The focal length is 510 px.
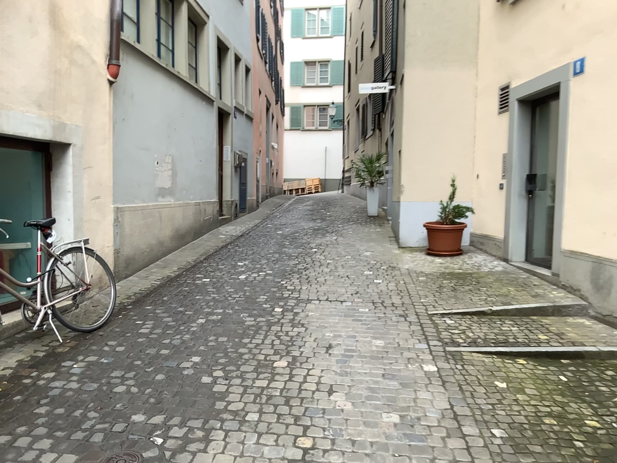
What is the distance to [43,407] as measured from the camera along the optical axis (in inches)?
112

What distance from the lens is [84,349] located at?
373 centimetres

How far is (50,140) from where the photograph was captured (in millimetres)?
4289

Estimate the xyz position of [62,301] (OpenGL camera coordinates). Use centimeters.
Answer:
(-186, -54, -397)

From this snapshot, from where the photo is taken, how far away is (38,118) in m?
4.13

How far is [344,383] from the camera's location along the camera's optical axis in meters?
3.21

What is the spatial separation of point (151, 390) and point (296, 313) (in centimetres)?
175

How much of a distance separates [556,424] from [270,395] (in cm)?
161

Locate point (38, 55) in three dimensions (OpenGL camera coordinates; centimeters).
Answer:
(-212, 141, -411)

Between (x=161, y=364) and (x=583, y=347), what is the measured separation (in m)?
3.12

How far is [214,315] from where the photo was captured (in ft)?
15.0

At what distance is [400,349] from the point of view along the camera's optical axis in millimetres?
3789

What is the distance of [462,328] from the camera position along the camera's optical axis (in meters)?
4.28

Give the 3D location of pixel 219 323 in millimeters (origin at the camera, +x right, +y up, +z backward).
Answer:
(-714, -776, -4355)

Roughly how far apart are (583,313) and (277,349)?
9.68ft

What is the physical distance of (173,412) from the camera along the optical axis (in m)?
2.85

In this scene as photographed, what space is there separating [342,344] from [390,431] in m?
1.21
